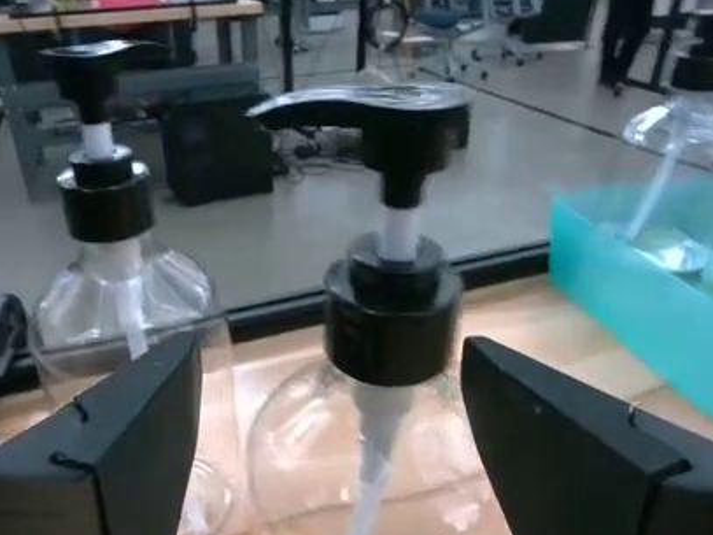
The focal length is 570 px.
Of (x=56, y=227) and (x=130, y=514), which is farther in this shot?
(x=56, y=227)

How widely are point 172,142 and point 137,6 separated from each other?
23.83 inches

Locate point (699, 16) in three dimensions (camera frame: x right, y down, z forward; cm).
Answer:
(21.6, -16.0, 38.6)

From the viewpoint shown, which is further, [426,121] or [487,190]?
[487,190]

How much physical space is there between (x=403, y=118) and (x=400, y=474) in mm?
87

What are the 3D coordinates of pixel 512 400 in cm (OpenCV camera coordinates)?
(2.3, 2.0, 9.0)

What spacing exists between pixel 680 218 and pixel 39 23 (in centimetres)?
253.0

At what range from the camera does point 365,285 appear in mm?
131

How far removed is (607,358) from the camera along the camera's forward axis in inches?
15.55

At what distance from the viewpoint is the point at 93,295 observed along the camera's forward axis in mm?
187

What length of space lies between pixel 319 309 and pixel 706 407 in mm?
234

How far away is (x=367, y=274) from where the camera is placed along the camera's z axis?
0.130m

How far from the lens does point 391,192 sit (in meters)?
0.121

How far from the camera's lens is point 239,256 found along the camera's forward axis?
2.171 m

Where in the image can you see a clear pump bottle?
[377,385]

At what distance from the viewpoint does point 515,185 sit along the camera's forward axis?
2.869m

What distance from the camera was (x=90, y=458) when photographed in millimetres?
58

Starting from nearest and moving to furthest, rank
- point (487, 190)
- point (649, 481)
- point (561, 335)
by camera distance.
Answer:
point (649, 481) < point (561, 335) < point (487, 190)
